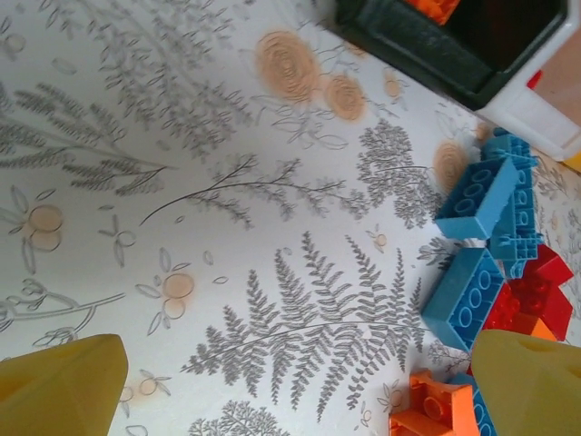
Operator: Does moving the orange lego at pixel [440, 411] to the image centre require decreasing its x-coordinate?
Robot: yes
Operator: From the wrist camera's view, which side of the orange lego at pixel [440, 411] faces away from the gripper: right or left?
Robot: right
